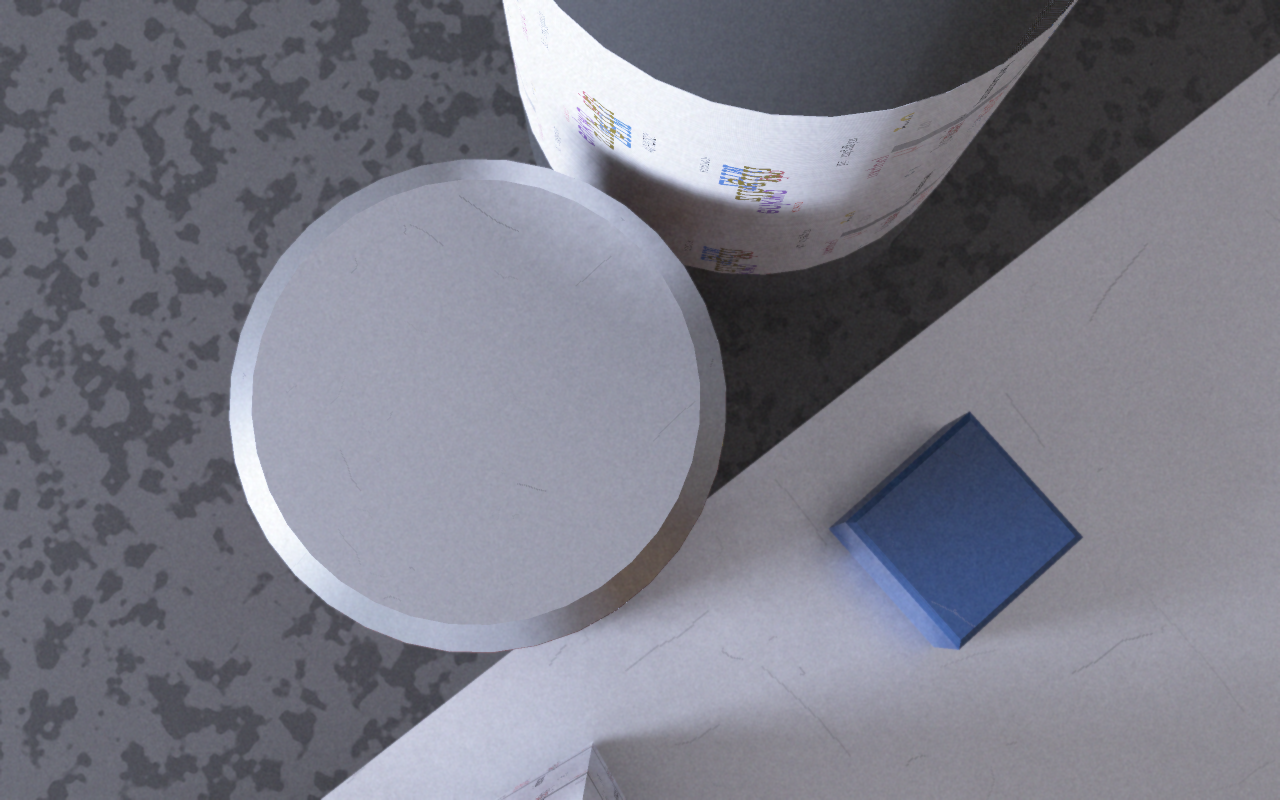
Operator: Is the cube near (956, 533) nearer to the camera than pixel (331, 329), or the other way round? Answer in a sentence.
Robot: Of pixel (331, 329) and the cube near (956, 533), the camera is closer to pixel (331, 329).
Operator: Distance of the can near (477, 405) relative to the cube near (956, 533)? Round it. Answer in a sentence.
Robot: In the real scene, the cube near (956, 533) and the can near (477, 405) are separated by 12cm, point to point.
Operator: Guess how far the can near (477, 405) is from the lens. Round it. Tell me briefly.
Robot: The can near (477, 405) appears at a camera distance of 29cm.
